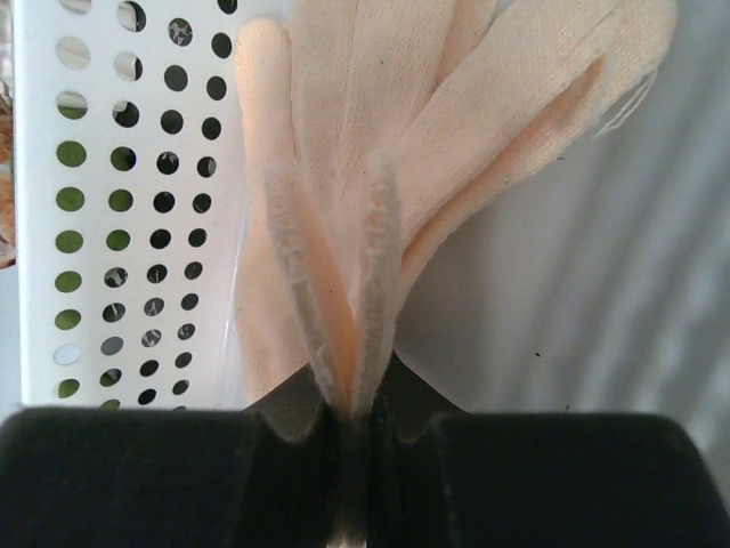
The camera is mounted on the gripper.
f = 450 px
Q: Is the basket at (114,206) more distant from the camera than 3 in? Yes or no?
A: Yes
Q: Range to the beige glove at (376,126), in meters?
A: 0.13 m, roughly.
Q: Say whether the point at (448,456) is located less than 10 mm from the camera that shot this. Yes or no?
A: No
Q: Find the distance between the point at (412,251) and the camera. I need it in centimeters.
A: Its depth is about 13 cm.
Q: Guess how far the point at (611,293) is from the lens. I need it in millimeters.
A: That's 110 mm.
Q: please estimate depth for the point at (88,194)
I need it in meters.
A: It's roughly 0.15 m from the lens.
